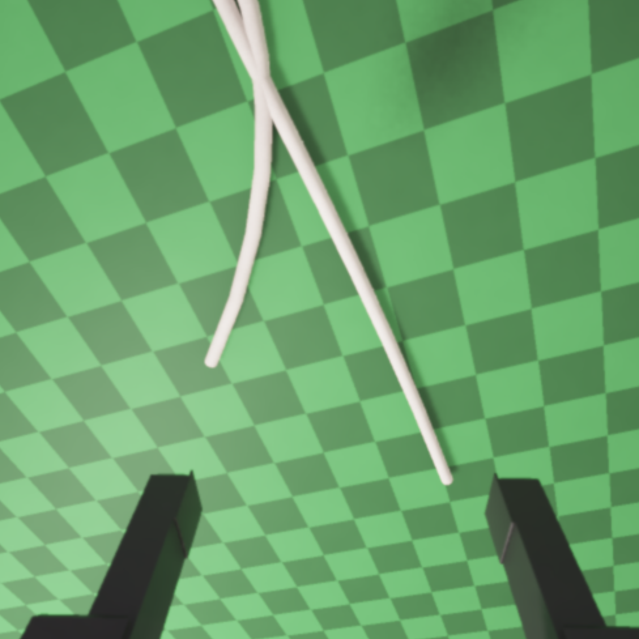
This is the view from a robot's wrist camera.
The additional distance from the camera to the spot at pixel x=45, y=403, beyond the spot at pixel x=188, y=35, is 0.095 meters.
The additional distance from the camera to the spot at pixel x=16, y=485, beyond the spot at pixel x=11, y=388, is 0.041 meters.
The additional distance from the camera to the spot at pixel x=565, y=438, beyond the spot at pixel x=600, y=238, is 0.059 meters.
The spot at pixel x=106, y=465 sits 0.282 meters from the camera.
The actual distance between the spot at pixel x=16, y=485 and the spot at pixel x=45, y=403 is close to 0.081 meters.
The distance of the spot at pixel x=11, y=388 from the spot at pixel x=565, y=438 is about 0.313 meters.
